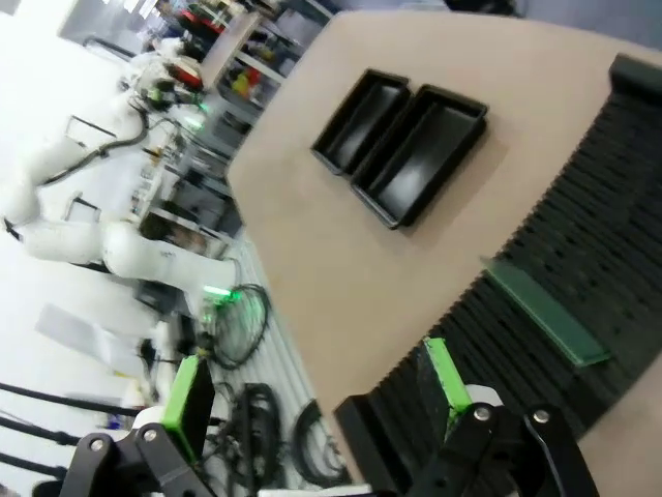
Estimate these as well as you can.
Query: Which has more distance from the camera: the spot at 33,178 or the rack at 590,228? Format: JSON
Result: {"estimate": "spot at 33,178"}
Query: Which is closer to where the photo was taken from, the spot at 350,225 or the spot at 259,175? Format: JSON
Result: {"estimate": "spot at 350,225"}
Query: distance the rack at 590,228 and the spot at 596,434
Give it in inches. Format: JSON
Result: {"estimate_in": 6.9}
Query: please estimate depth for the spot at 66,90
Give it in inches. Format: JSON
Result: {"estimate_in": 117.6}
